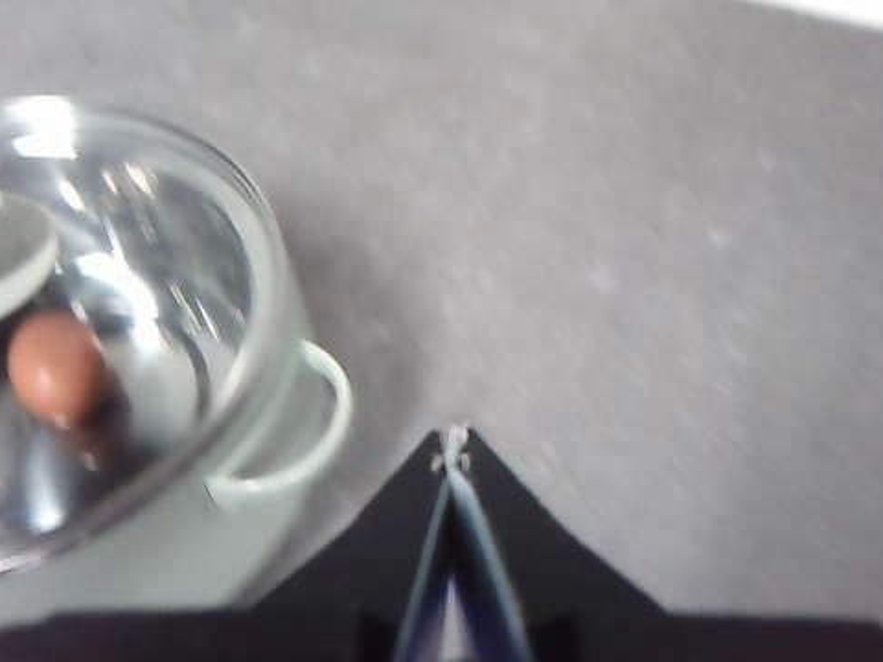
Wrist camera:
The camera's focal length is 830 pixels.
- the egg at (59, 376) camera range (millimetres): 383
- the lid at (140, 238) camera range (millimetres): 431
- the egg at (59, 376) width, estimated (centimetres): 5.2
